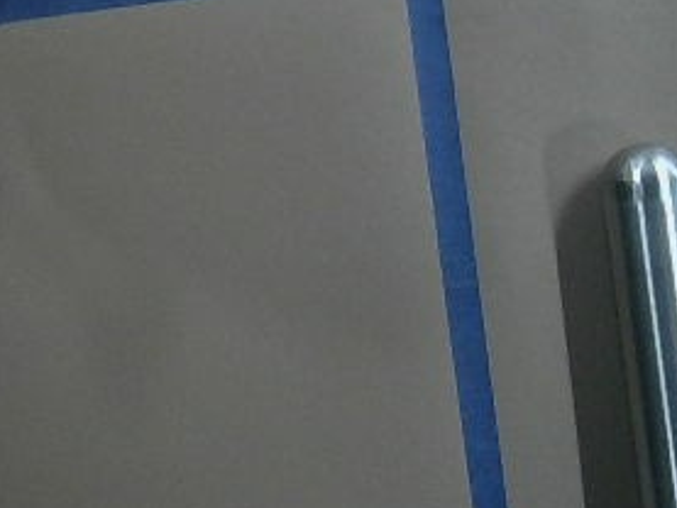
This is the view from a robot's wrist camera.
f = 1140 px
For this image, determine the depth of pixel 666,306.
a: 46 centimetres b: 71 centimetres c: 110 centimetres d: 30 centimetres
d
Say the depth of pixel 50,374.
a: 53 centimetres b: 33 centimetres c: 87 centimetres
b
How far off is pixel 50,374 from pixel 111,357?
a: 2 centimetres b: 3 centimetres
a
